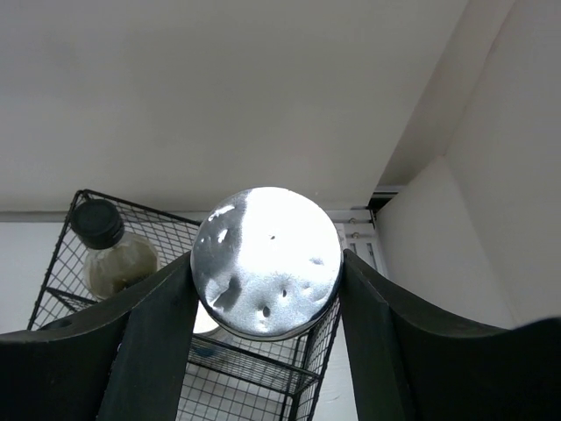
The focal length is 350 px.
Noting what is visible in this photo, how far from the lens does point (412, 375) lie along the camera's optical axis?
0.213 feet

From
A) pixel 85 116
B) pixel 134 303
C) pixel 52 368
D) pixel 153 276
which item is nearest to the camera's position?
pixel 52 368

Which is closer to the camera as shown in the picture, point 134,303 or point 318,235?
point 134,303

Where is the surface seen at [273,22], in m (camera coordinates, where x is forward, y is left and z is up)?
(0.352, 0.009, 0.195)

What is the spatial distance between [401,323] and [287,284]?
54 mm

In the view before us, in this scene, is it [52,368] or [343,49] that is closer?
[52,368]

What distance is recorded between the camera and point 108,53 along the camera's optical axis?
36.3cm

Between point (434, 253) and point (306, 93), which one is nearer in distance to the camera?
point (306, 93)

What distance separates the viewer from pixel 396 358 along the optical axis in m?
0.073

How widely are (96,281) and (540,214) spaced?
0.409 m

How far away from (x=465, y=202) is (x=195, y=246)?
16.88 inches

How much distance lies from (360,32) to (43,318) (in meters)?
0.534

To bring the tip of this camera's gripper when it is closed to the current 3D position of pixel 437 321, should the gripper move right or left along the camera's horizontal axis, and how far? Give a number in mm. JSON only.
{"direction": "right", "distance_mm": 38}

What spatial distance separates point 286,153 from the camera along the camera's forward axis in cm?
50.9

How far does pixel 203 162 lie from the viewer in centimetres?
50.7

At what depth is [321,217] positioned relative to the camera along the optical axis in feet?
0.435

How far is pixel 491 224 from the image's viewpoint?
40.2 centimetres

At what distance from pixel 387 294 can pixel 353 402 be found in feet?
1.379

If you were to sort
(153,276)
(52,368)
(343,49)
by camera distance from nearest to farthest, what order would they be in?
1. (52,368)
2. (153,276)
3. (343,49)

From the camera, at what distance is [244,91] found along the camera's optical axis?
16.37 inches

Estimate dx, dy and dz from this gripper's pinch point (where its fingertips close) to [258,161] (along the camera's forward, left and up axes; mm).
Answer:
(367, 31, 95)

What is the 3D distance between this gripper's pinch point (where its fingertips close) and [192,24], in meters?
0.300

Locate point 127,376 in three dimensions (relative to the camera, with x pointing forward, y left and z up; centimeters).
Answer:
(7.8, 3.5, -3.7)

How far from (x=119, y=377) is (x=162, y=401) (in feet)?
0.105

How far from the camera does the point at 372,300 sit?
9.3cm

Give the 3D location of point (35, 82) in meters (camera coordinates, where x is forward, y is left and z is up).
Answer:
(0.382, 0.275, 0.146)

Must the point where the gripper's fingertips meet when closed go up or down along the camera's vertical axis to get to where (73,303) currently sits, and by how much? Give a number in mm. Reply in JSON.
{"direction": "down", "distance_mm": 65}
